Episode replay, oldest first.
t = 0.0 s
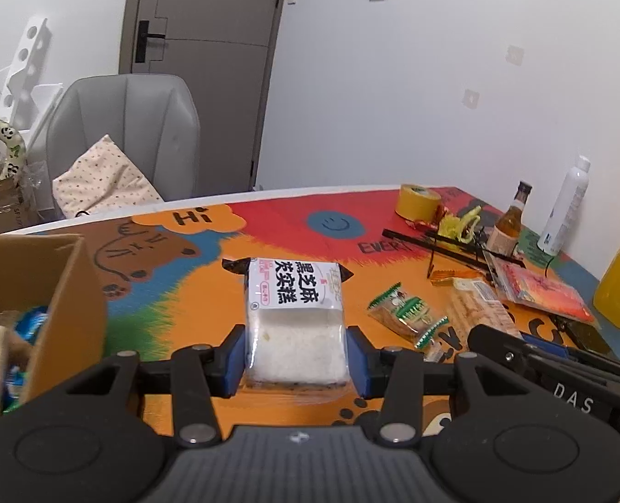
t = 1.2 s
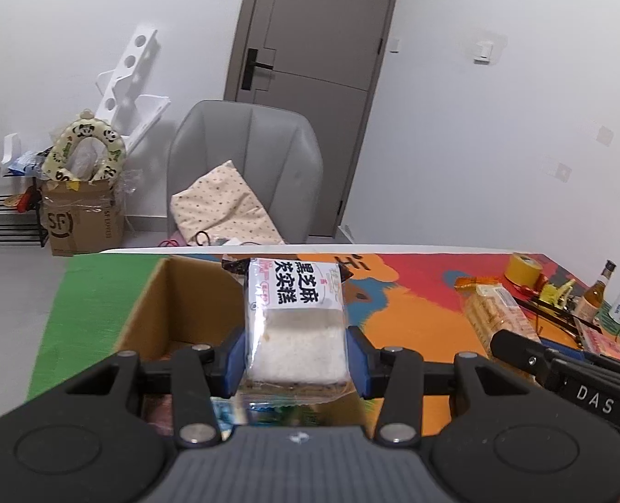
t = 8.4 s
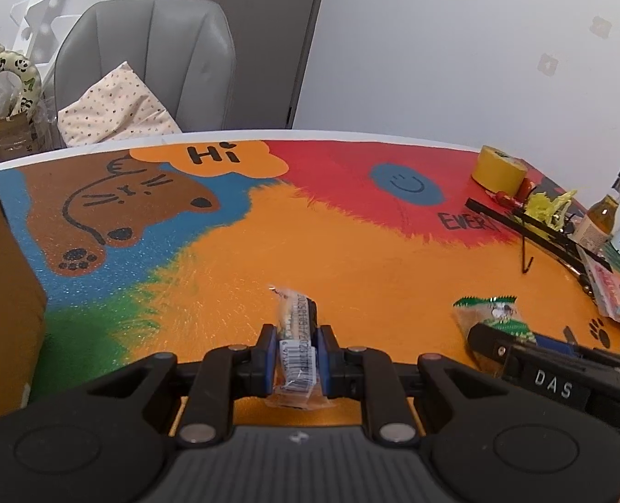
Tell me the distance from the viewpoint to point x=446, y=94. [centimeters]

96.2 centimetres

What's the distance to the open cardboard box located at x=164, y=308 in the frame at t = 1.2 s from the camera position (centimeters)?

28.6 centimetres

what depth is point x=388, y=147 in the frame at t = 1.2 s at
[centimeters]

181.2 centimetres

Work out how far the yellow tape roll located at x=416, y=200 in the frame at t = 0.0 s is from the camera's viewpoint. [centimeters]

59.8 centimetres

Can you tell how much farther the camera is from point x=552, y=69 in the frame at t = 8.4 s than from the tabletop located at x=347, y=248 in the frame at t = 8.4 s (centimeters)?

34.4 centimetres

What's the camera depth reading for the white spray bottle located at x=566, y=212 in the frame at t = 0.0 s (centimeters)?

59.0 centimetres

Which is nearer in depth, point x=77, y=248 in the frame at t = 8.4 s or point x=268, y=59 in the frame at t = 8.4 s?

point x=77, y=248 in the frame at t = 8.4 s

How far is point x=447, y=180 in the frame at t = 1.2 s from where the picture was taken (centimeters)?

139.7 centimetres

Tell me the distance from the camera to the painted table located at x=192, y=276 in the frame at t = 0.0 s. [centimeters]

37.2 centimetres

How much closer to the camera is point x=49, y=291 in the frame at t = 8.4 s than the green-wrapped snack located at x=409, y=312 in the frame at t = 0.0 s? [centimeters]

17.8 centimetres

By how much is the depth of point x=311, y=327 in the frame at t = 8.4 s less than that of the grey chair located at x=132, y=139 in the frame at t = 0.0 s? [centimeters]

75.1 centimetres

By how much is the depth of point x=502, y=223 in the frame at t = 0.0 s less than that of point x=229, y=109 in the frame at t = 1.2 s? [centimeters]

46.8 centimetres

